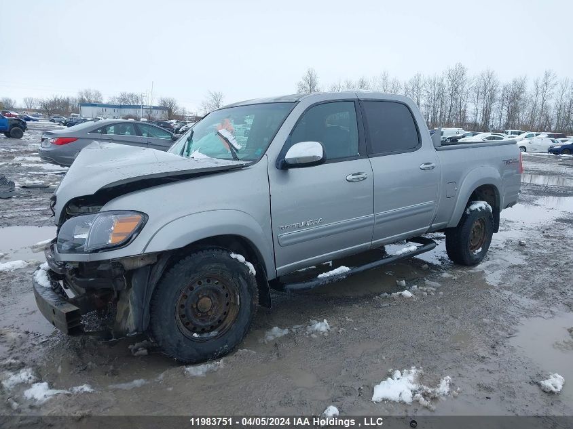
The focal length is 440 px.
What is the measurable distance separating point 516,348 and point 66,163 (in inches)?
445

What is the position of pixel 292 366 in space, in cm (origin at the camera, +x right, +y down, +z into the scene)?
(4, 109, 314)

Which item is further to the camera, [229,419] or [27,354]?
[27,354]

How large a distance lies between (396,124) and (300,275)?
6.36ft

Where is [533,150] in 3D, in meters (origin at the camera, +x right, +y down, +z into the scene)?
(19.85, -5.18, 35.08)

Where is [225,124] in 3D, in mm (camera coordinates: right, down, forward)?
(-574, -852, 4129)

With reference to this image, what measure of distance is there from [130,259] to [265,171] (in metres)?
1.20

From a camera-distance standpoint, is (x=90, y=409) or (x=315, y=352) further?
(x=315, y=352)

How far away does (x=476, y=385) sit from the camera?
2.92 m

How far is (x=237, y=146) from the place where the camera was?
3.75m

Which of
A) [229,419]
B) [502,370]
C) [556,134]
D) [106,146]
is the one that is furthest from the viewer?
[556,134]

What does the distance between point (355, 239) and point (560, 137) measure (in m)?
42.7

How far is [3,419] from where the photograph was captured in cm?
248

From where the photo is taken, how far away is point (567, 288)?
474cm

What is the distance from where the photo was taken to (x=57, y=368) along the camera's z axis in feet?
9.95

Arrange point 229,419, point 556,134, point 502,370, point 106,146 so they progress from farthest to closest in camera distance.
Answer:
point 556,134
point 106,146
point 502,370
point 229,419

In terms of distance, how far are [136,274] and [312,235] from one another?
1463 mm

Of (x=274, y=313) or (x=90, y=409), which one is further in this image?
(x=274, y=313)

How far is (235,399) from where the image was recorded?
2.74 meters

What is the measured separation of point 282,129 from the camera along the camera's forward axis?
11.8 feet

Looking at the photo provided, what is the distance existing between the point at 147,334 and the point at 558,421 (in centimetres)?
257

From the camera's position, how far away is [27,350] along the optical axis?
328cm

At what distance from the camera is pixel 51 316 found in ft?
9.08
